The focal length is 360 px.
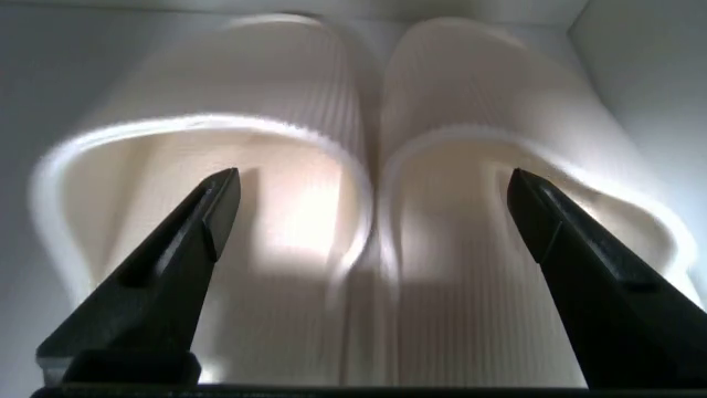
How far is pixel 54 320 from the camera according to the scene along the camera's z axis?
12.5cm

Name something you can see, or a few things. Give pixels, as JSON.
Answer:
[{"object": "slippers", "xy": [464, 275]}]
